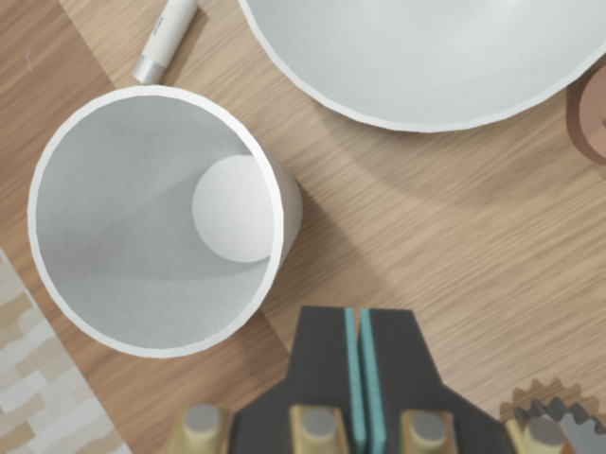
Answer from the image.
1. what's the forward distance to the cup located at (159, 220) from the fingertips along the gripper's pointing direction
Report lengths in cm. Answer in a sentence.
The axial distance from the jaws to the cup located at (159, 220) is 14.6 cm.
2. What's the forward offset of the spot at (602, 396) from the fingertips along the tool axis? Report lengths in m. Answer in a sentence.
Along the gripper's pointing direction, the spot at (602, 396) lies ahead of the fingertips by 0.111 m.
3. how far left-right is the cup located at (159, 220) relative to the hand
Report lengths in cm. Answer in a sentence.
The left-right offset of the cup located at (159, 220) with respect to the end effector is 8.2 cm to the left.
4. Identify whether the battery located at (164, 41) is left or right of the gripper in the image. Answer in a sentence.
With respect to the fingers, the battery located at (164, 41) is located on the left.
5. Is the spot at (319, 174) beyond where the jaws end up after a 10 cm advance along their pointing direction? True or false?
True.
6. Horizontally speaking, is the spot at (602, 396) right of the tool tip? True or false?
True.
